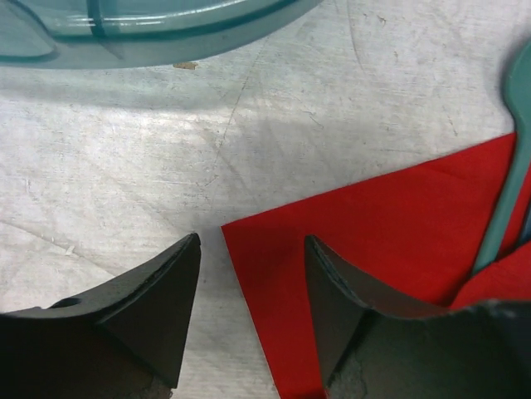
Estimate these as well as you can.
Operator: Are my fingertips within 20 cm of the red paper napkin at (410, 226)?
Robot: Yes
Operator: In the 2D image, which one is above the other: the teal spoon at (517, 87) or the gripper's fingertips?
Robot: The teal spoon at (517, 87)
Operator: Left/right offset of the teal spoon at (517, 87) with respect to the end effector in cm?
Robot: Right: 12.1 cm
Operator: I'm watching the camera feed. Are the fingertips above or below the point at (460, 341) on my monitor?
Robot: Above
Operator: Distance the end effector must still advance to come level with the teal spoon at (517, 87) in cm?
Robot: 5.6 cm
